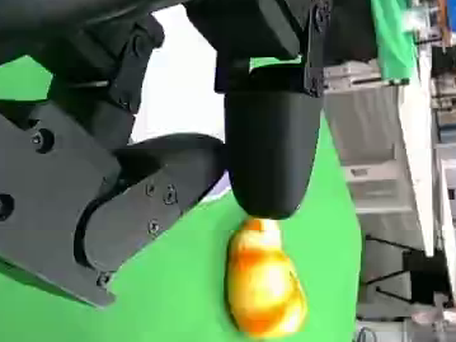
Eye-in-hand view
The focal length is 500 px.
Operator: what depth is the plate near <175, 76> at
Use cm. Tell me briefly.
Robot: Relative to the camera, the plate near <175, 76> sits at a depth of 35.8 centimetres.
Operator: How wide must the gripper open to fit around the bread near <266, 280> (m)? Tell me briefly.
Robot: The breadth of the bread near <266, 280> is about 0.059 metres.
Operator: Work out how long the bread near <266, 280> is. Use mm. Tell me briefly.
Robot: The maximum extent of the bread near <266, 280> is roughly 90 millimetres.
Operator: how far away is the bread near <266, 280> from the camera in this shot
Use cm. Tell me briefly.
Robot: In this image, the depth of the bread near <266, 280> is roughly 38.5 centimetres.
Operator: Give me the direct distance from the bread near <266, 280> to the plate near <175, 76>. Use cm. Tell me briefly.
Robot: The real-world distance between the bread near <266, 280> and the plate near <175, 76> is approximately 17.0 centimetres.
